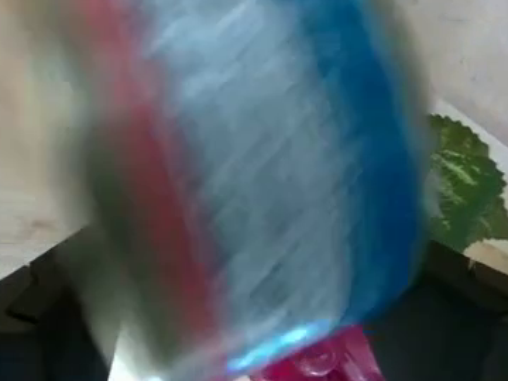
(1) Which statement about distance from the camera is true: the green leaf seen at (473,219) is nearer or the blue-and-red labelled tin can seen at (253,155) is nearer?
Solution: The blue-and-red labelled tin can is nearer
(2) After the wrist spins the camera half a turn around its viewing axis, where would the green leaf seen at (473,219) be relative to the blue-and-red labelled tin can seen at (253,155): left or right?
Solution: Left
(3) If this photo were flipped top-to-bottom, would the blue-and-red labelled tin can seen at (253,155) be to the left or right of the green leaf seen at (473,219)?
Solution: Left
